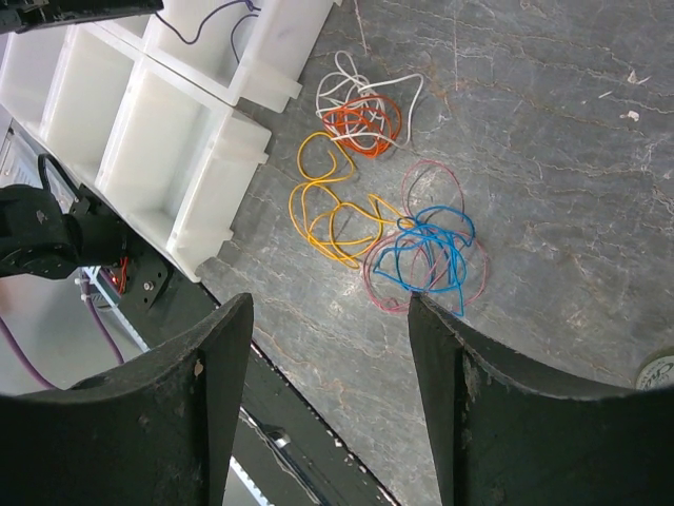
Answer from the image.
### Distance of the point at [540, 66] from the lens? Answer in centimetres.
I'd estimate 30.0 centimetres.

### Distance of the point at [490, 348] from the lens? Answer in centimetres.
I'd estimate 9.4 centimetres.

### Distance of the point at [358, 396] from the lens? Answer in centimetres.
I'd estimate 37.8 centimetres.

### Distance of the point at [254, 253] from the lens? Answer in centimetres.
I'd estimate 42.7 centimetres.

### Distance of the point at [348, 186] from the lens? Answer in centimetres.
I'd estimate 37.5 centimetres.

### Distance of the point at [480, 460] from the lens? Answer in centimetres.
I'd estimate 7.8 centimetres.

